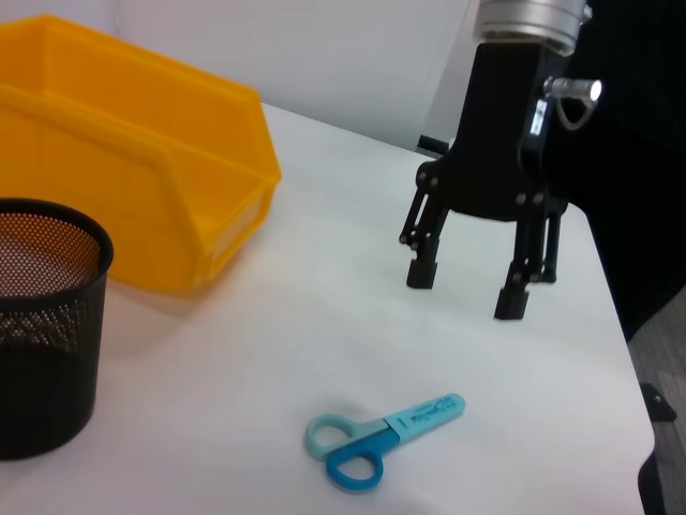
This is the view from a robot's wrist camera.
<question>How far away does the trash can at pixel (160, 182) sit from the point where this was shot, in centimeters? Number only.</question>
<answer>39.7</answer>
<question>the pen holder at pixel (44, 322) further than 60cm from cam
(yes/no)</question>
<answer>No</answer>
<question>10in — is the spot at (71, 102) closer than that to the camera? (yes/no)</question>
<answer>No</answer>
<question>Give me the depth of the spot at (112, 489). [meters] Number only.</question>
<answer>0.329</answer>
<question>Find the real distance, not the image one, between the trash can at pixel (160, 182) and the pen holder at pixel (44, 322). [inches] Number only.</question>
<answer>5.3</answer>
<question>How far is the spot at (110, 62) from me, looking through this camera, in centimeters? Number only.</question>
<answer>51.1</answer>
